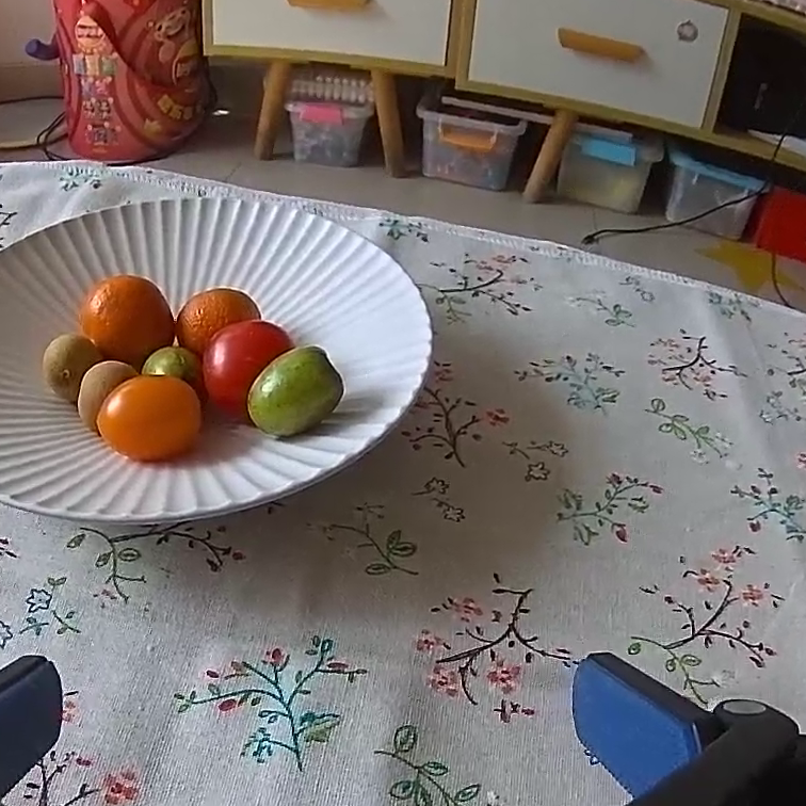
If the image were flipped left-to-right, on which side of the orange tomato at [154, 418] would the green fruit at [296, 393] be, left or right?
left

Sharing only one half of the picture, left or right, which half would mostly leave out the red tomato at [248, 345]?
right

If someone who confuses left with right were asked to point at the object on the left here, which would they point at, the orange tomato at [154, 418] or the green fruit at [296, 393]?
the green fruit

